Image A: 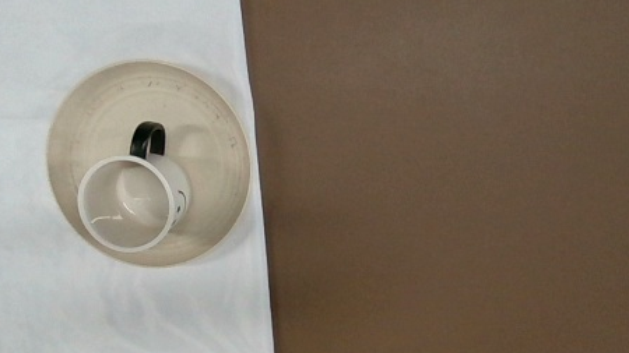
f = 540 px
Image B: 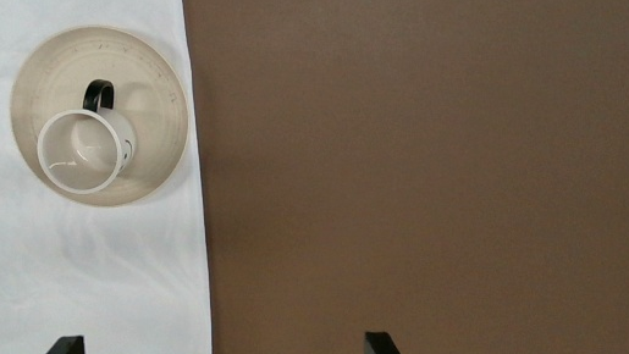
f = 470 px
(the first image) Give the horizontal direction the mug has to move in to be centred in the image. right
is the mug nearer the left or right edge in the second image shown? left
